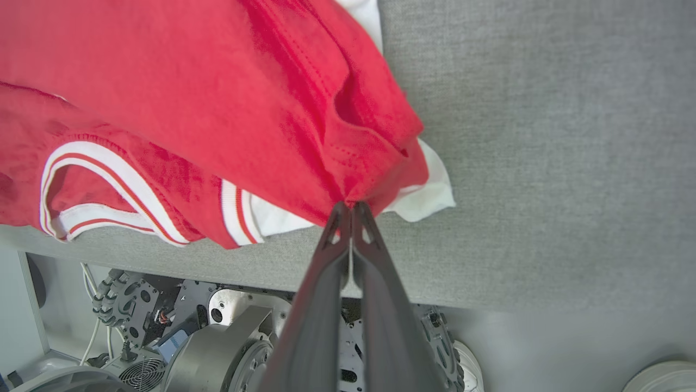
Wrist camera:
(1) Of the spot at 426,226 and the spot at 251,53, is the latter farther from the camera?
A. Yes B. No
Solution: B. No
(2) Give me the range from the camera to the spot at 231,32.
A. 17.9 cm B. 11.5 cm C. 27.9 cm D. 7.4 cm
Solution: B. 11.5 cm
(3) If I'm looking through this camera, how far away is the spot at 476,206?
A. 21.7 cm B. 8.1 cm C. 4.9 cm D. 13.2 cm
Solution: D. 13.2 cm
